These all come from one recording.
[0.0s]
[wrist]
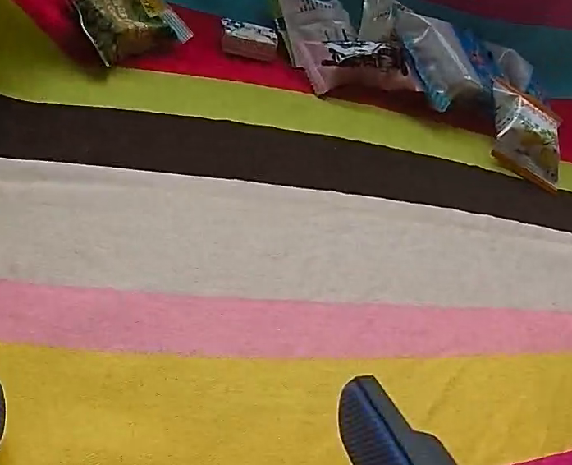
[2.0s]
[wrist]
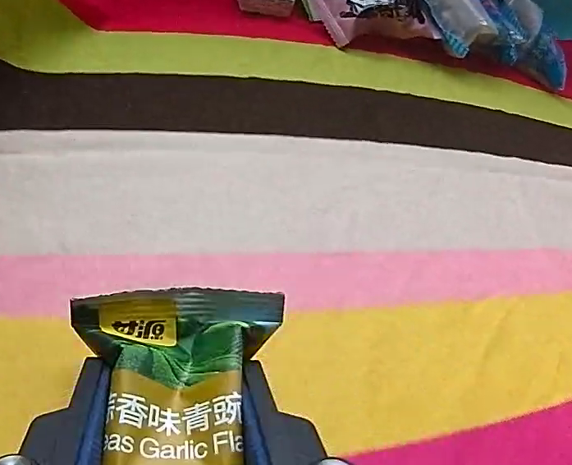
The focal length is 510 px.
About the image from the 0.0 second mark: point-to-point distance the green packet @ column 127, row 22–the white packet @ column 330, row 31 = 12.6 cm.
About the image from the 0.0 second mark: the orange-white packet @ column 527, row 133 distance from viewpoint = 29.7 cm.
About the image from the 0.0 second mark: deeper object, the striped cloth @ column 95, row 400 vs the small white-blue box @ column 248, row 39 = The small white-blue box.
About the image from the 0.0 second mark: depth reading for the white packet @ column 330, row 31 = 30.0 cm.
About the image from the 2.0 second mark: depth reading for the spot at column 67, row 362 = 12.1 cm.
